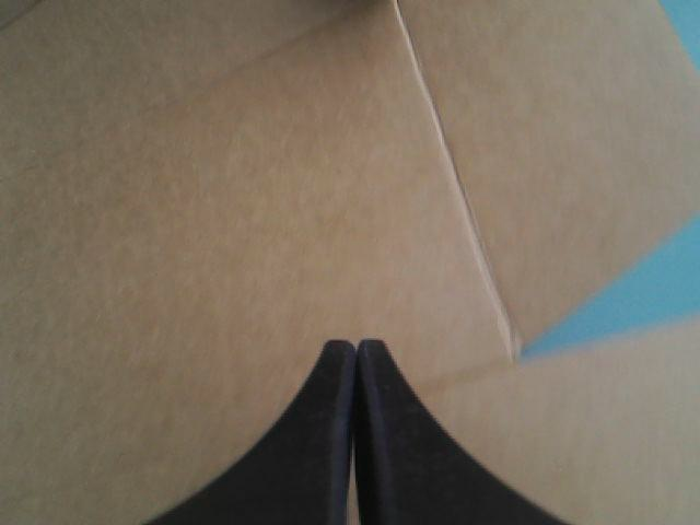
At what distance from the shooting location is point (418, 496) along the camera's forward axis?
6.5cm

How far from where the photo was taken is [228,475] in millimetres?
70

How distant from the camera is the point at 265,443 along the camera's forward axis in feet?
0.258

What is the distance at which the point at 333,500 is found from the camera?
0.210 ft

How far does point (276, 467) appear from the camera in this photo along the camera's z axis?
7.2 cm

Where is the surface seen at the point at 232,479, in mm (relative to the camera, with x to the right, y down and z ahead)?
(-15, 30, 68)

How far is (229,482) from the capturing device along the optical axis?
2.67 inches

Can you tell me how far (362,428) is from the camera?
9.5 cm

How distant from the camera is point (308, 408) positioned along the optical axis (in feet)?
0.291

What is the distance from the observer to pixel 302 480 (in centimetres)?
6.8

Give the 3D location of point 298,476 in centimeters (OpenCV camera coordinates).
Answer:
(-0.6, 3.1, 6.9)

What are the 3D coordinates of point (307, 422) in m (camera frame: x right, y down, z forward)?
(-0.006, 0.029, 0.084)
